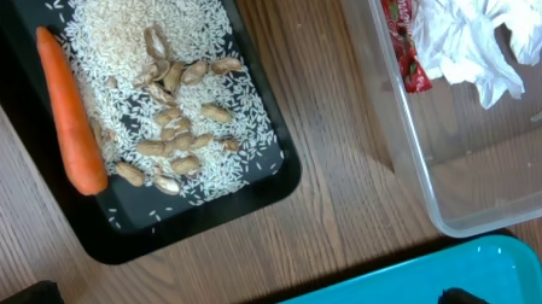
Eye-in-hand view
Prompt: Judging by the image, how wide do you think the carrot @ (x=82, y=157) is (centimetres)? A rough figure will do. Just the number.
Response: 2

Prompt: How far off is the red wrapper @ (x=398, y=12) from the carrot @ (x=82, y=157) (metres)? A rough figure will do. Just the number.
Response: 0.26

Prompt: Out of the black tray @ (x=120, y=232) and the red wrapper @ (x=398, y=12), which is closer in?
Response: red wrapper

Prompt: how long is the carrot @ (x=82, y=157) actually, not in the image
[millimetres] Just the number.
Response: 135

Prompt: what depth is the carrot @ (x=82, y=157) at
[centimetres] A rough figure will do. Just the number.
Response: 31

